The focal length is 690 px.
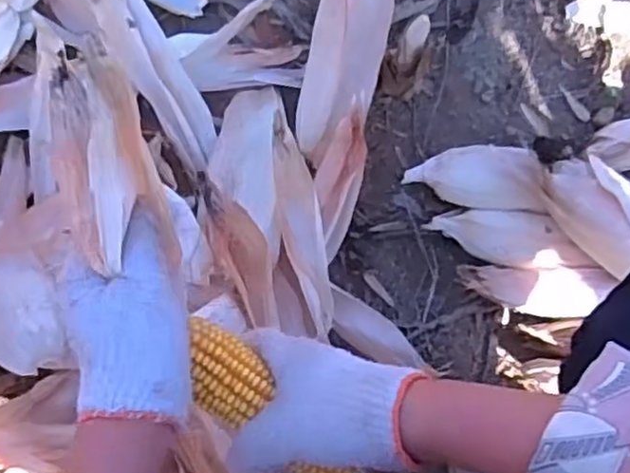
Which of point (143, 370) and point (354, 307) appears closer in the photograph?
point (143, 370)

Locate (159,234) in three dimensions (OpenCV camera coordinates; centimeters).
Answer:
(-8.7, -0.1, 38.6)

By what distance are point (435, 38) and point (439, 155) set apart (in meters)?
0.141

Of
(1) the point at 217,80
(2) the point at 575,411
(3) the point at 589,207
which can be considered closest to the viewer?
(2) the point at 575,411

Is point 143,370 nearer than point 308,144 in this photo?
Yes

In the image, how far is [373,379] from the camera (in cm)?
39.0

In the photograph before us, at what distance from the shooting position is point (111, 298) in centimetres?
36.4

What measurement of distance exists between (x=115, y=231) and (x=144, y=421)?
9.9cm

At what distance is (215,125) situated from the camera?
71.3 cm

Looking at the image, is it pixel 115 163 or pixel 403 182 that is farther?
pixel 403 182

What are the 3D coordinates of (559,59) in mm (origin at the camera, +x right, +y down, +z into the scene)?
(272, -197, 760)

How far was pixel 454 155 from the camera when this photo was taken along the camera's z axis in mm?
695

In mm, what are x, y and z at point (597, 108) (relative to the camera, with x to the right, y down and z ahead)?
(310, -140, 752)

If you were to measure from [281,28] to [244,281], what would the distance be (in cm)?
28.3

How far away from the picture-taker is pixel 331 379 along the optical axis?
1.307 feet

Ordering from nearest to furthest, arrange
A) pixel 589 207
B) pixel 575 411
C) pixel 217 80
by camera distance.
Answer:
pixel 575 411, pixel 589 207, pixel 217 80

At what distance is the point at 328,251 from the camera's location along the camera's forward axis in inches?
26.64

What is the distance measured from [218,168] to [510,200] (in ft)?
0.954

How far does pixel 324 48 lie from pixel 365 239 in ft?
0.659

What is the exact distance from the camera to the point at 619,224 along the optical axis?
643mm

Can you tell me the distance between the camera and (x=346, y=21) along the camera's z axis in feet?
2.188

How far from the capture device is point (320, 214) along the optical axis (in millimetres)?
654

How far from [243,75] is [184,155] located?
0.106 metres
